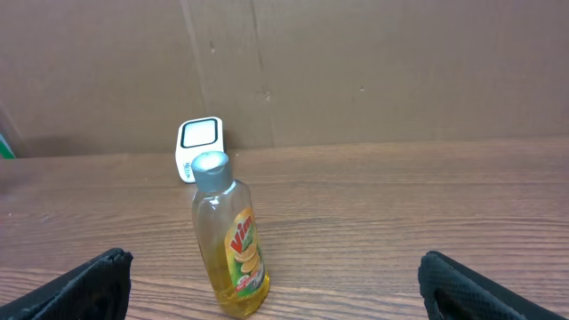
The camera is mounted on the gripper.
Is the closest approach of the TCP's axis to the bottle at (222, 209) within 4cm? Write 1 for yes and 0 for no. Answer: 0
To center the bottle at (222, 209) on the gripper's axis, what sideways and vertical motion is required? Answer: Left: 5.0cm and down: 6.7cm.
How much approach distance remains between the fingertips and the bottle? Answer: Approximately 12.9cm.
